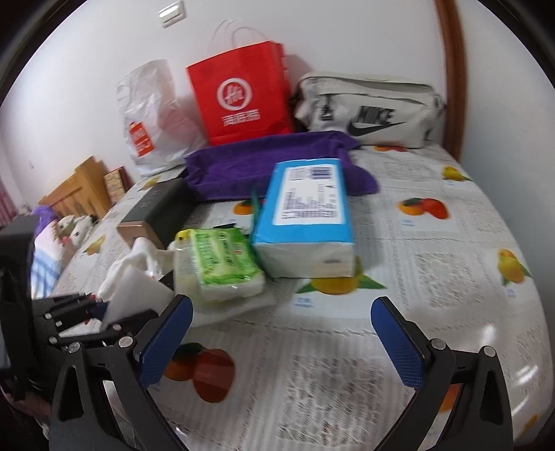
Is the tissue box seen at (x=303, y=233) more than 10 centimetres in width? nope
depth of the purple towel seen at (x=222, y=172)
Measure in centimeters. 43 centimetres
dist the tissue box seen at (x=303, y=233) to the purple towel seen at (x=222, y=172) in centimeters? 32 centimetres
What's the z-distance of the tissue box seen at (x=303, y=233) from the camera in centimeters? 18 centimetres
